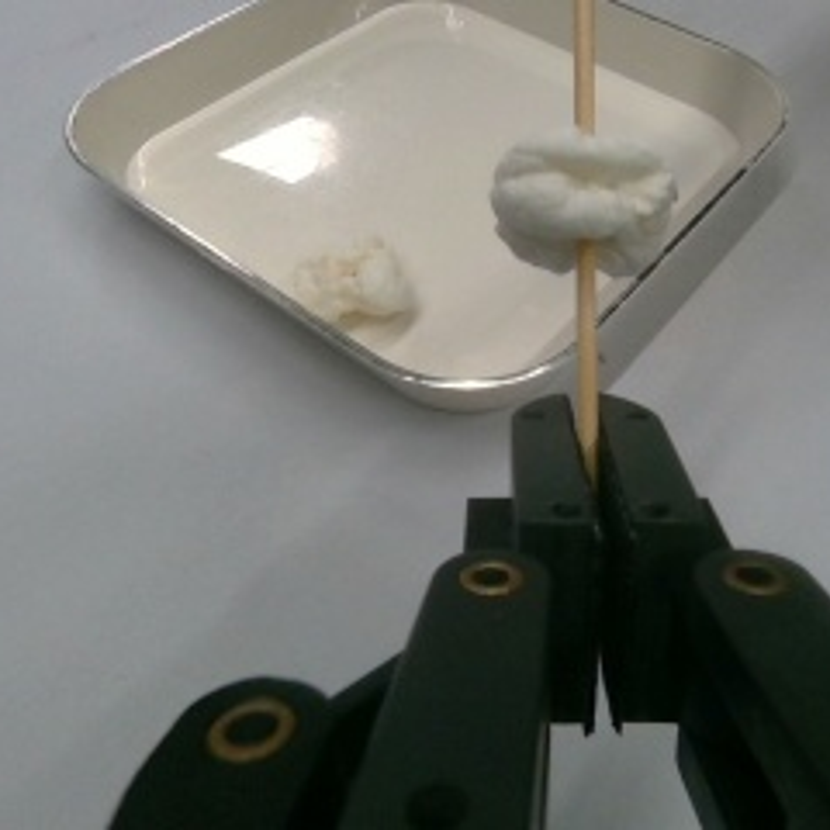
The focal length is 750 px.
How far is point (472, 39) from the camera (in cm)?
24.7
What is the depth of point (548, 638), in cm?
6.3
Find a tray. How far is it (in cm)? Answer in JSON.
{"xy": [306, 129], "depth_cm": 21.6}
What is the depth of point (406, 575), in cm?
14.2
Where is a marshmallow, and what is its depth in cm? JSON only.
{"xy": [579, 185], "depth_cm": 9.8}
